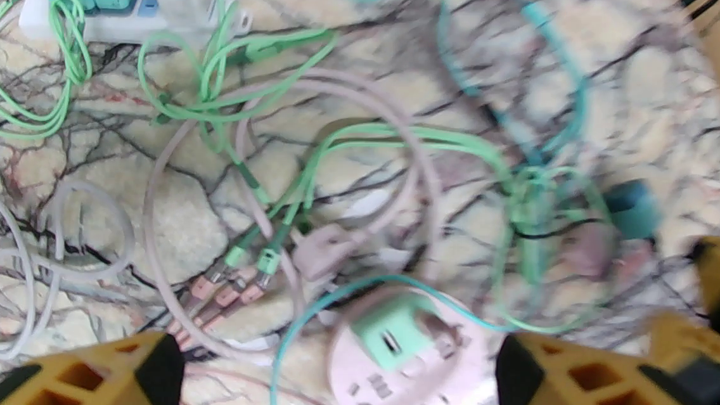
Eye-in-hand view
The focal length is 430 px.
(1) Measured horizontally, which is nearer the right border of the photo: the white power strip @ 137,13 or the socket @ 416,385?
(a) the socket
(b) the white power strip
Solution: (a)
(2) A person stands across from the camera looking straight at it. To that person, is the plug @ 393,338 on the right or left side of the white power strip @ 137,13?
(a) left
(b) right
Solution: (a)
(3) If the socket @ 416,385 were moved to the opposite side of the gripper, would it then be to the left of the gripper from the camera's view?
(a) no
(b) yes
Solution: (b)
